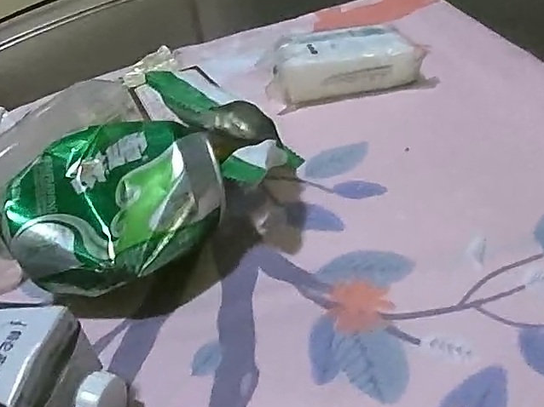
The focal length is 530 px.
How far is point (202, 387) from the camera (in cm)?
21.6
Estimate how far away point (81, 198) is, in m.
0.24
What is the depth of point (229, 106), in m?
0.25
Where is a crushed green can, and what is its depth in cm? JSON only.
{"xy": [113, 201], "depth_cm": 23.7}
